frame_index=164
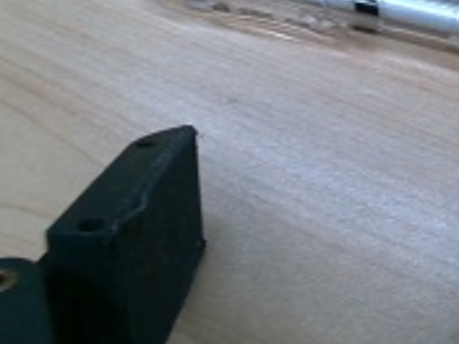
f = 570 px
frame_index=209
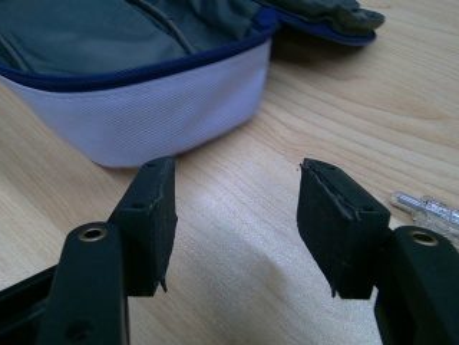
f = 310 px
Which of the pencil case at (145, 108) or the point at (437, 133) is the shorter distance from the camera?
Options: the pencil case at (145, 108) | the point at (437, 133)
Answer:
the pencil case at (145, 108)
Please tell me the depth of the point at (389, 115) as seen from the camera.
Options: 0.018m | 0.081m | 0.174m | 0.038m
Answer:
0.174m
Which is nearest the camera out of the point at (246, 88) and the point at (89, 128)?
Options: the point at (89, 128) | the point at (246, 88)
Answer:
the point at (89, 128)
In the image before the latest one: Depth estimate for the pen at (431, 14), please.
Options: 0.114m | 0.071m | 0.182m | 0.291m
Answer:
0.114m
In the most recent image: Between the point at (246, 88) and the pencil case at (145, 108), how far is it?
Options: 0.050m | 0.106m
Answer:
0.050m
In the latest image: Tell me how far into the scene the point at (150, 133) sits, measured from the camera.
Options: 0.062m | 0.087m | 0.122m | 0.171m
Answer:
0.122m
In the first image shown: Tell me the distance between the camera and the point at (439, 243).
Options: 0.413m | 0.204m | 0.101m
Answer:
0.101m
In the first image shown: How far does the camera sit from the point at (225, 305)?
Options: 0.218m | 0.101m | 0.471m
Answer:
0.101m
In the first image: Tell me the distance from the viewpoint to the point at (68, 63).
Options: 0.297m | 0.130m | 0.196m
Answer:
0.130m
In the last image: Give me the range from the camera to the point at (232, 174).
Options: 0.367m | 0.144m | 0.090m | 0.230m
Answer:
0.144m
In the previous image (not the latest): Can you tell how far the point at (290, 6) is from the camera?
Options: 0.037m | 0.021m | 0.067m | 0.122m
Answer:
0.122m
